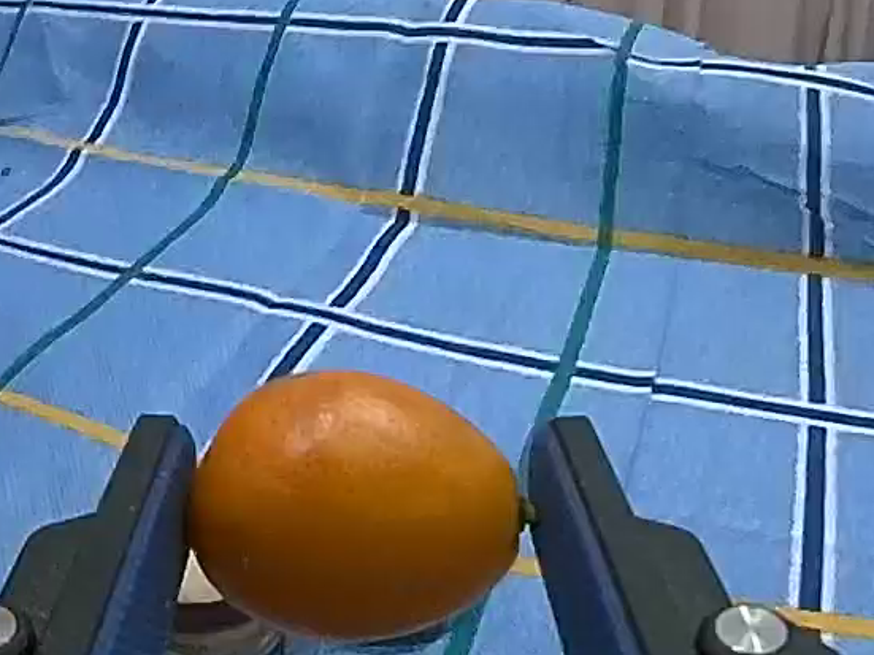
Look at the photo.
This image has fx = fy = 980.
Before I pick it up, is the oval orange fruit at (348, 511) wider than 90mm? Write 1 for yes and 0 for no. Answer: 0
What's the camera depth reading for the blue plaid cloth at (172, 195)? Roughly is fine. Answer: 393mm
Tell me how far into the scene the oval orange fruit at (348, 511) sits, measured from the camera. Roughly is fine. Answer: 104mm
